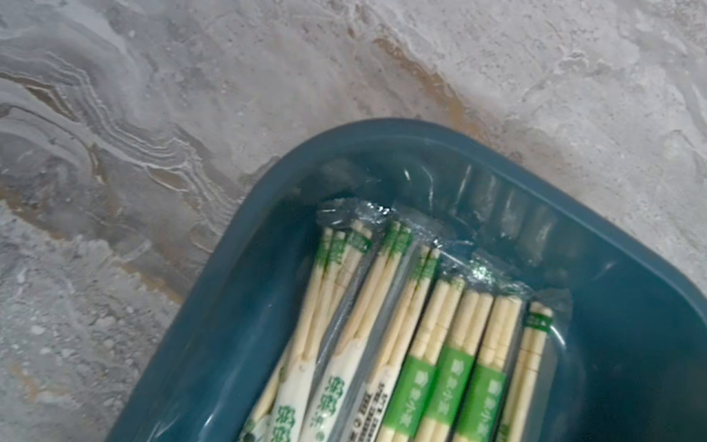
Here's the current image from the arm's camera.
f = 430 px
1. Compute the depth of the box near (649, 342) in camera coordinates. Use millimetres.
146 millimetres or so.
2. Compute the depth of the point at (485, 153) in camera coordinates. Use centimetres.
Close to 12.1 centimetres.
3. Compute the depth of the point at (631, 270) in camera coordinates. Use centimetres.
That's 13.0 centimetres.
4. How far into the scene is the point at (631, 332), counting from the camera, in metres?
0.151 metres, roughly.
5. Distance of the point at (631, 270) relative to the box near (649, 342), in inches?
Around 1.3 inches.
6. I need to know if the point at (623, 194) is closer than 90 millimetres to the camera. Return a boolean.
false
